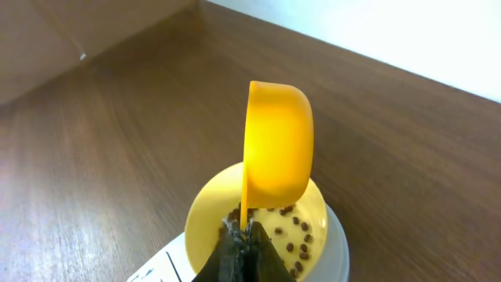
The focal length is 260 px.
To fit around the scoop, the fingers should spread 2.8 cm.
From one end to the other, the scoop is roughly 5.2 cm.
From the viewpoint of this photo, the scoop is 9.8 cm away.
